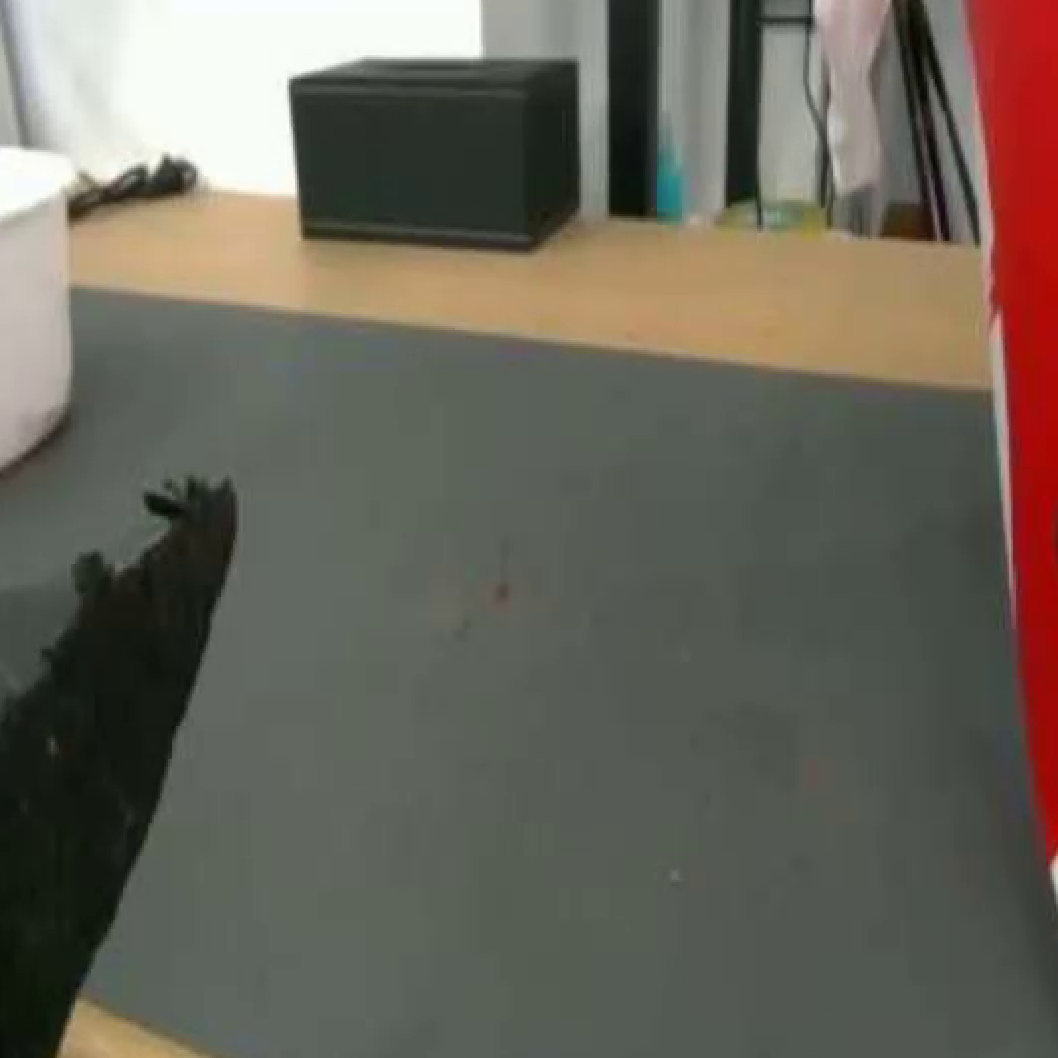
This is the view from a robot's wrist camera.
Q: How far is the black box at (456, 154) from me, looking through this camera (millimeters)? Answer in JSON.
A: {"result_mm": 748}
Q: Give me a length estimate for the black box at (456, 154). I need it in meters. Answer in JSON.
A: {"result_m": 0.226}
